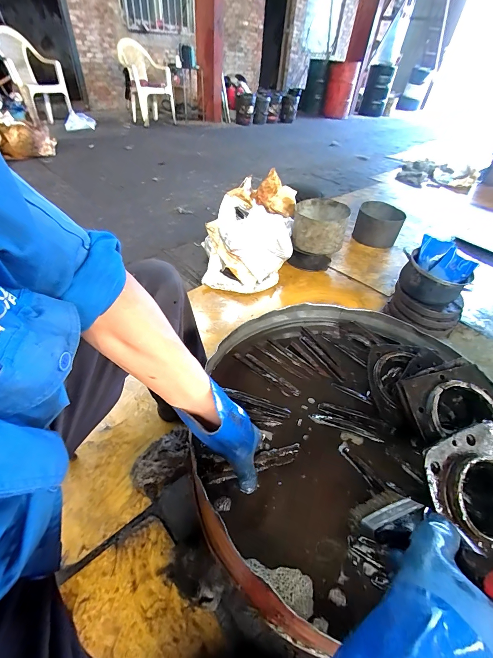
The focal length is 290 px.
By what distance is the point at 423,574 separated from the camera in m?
0.207

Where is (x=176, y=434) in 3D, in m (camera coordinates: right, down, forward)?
(-0.201, 0.302, 0.841)

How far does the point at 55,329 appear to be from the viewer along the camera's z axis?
0.905ft

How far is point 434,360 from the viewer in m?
0.556

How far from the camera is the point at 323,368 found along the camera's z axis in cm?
63.2

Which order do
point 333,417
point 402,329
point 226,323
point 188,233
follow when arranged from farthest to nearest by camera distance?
1. point 188,233
2. point 226,323
3. point 402,329
4. point 333,417

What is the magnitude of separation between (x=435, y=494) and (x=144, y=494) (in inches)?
27.14

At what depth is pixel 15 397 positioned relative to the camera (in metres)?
0.241

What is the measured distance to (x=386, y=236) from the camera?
1.751m

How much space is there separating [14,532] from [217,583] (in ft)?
1.545

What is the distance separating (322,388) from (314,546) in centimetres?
26.8

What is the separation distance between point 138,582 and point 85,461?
13.05 inches

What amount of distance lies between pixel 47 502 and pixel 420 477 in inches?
20.71

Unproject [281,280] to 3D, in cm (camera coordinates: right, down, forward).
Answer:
(18.6, -25.8, 155.3)

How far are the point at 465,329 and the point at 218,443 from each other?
4.122 feet

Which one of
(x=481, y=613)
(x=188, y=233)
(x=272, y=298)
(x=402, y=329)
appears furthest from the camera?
(x=188, y=233)

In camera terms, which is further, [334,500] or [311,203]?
[311,203]

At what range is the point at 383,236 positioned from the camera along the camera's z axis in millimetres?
1752

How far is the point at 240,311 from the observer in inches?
54.83

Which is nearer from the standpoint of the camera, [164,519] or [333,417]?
[333,417]

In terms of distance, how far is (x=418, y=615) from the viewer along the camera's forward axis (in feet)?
0.603

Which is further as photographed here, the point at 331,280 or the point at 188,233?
the point at 188,233

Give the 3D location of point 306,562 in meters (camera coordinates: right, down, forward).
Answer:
(0.080, 0.310, 0.390)
